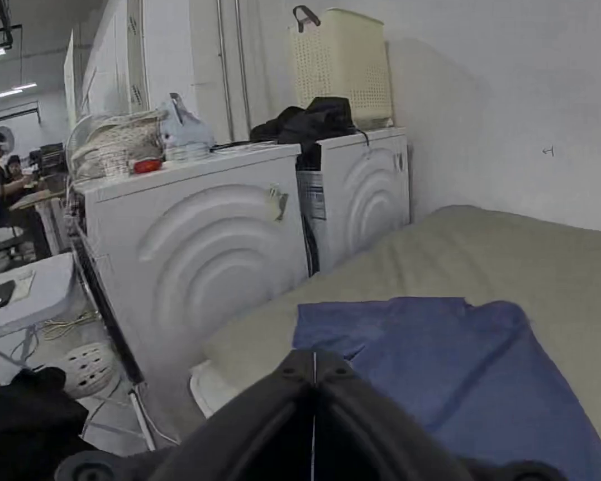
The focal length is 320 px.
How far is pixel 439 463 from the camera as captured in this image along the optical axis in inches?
2.04

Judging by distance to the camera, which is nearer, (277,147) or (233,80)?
(277,147)

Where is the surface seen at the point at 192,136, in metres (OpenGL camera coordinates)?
(-0.351, 0.329, -0.945)

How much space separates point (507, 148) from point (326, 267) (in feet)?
2.808

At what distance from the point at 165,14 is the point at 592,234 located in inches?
94.45

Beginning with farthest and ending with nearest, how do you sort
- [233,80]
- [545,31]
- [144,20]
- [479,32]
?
[144,20] > [233,80] > [479,32] > [545,31]

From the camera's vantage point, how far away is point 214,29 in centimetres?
140.0

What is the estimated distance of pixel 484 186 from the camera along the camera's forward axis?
3.816ft

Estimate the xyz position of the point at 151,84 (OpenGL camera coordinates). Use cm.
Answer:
(-104.6, 105.9, -186.2)

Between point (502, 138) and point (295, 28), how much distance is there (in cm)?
94.3

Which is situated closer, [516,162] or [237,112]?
[516,162]

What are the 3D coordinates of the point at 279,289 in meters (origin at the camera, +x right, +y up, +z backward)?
(-0.059, -0.138, -0.879)

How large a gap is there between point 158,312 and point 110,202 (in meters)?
0.255

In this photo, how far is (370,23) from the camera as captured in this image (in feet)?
3.563

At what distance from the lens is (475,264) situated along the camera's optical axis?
740 millimetres

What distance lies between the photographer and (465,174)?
3.970 ft

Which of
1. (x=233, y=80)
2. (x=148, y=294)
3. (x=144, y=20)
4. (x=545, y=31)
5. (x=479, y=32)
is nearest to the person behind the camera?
(x=148, y=294)

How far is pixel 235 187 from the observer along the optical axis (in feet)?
2.367

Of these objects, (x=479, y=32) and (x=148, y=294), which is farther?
(x=479, y=32)

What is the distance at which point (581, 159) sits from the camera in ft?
2.707

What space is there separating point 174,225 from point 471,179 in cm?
115.8

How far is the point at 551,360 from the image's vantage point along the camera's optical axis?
38.7 centimetres

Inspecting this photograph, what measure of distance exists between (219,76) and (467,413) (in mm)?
1718
